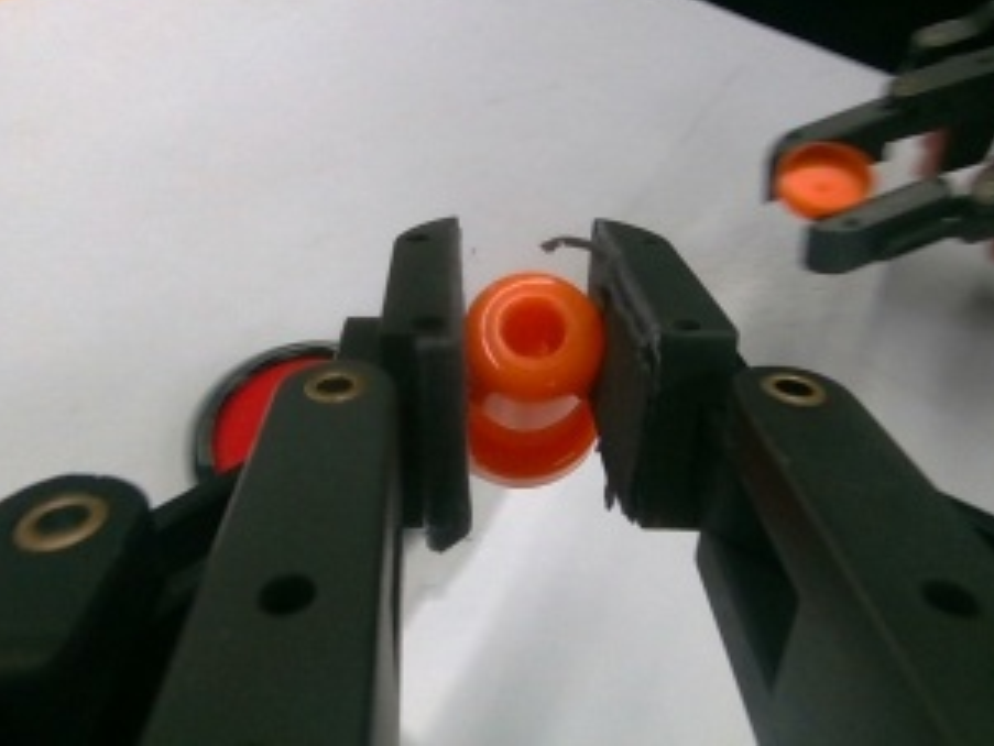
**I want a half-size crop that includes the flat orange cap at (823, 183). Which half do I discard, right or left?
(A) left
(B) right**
(A) left

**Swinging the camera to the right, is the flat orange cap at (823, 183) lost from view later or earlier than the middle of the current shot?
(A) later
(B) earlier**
(A) later

